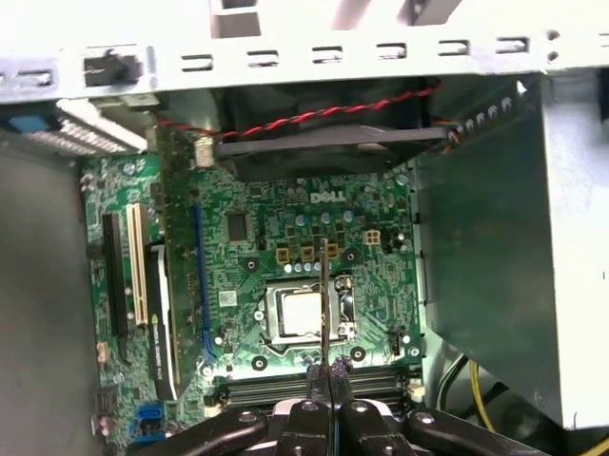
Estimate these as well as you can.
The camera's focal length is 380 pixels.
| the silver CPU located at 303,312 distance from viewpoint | 28.1cm |
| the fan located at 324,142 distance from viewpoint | 14.1cm |
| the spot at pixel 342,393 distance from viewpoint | 12.4cm |
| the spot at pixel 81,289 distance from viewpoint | 27.2cm |
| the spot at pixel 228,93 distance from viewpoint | 14.1cm |
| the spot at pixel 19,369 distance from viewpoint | 20.7cm |
